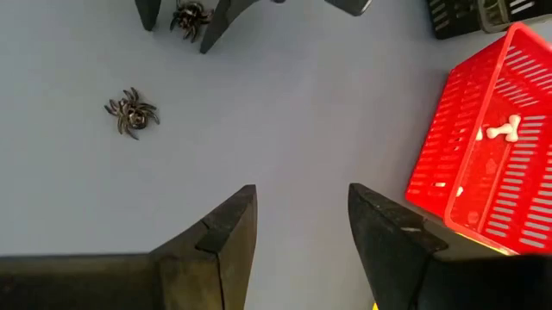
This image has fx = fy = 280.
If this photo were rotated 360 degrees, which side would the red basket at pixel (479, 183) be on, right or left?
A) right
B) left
A) right
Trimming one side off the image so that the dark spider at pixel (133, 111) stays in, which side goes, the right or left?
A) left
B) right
B) right
